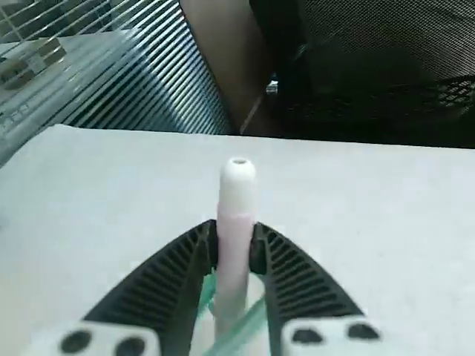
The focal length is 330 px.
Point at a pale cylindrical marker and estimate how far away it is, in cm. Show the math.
Pixel: (236, 205)
Edges: (218, 247), (248, 248)
Apparent size = sqrt((248 - 218)^2 + (248 - 247)^2) = 30 px
True size ≈ 1.2 cm
Depth = focal length * true size / apparent size = 330 * 1.2 / 30 = 13.2 cm
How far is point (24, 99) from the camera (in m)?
0.673
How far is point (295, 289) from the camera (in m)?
0.094
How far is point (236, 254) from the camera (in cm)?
13.2
